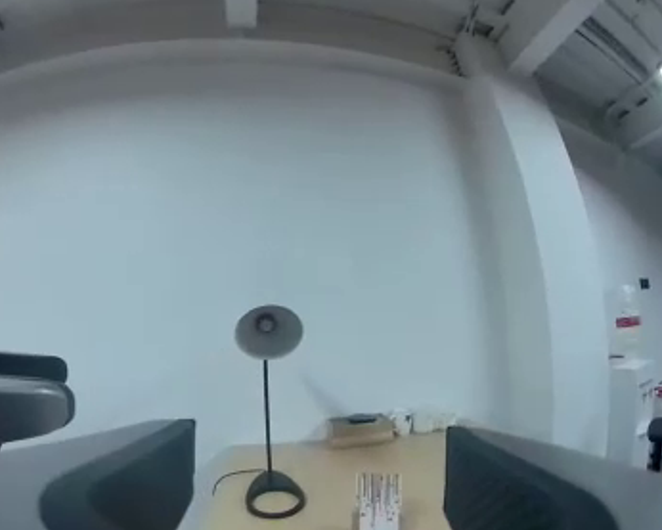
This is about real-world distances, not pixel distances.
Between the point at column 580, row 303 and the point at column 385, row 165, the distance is 1.1 m.
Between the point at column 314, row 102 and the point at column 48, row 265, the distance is 1.4 m.
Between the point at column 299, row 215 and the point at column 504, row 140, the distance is 1.1 m.
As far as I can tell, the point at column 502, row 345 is 1.3 m from the camera.
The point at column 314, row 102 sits 1.3 m from the camera.
